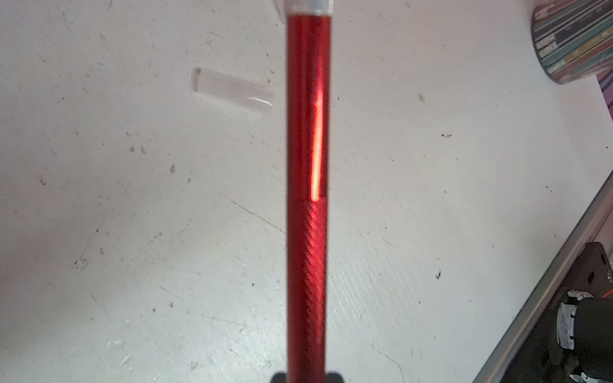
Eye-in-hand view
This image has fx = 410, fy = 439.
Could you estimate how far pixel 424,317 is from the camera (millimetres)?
278
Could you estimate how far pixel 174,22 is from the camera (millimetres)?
204
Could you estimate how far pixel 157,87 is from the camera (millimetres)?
196
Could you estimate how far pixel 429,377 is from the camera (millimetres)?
273
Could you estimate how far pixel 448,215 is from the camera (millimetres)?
303
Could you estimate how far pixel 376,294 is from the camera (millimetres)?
257
